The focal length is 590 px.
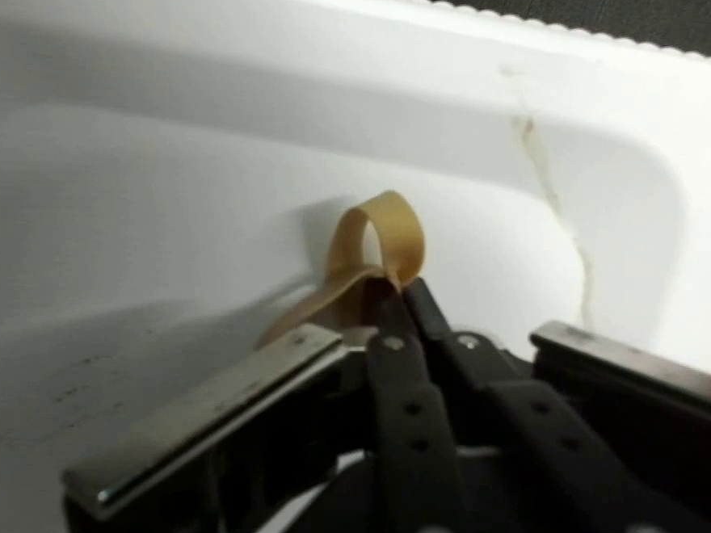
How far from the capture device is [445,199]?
0.174 meters

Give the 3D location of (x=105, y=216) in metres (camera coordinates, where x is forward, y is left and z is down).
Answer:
(0.168, 0.074, -0.015)

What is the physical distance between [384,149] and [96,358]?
0.356ft

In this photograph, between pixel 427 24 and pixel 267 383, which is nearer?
pixel 267 383

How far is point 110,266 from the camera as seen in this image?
0.564ft

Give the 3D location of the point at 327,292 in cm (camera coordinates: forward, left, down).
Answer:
(16.7, 0.8, 0.7)

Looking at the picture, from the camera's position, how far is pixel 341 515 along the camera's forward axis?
3.28 inches

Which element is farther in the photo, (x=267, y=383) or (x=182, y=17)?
(x=182, y=17)

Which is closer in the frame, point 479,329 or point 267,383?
point 267,383

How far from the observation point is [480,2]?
1.021 metres

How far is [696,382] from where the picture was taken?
11.4 cm

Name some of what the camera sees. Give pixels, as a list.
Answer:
- tan band [403, 230]

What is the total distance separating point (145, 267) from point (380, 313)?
74 millimetres

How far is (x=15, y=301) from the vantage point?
0.563ft

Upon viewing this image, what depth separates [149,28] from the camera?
6.13 inches

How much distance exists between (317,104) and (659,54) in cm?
9.2

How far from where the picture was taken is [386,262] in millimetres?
163
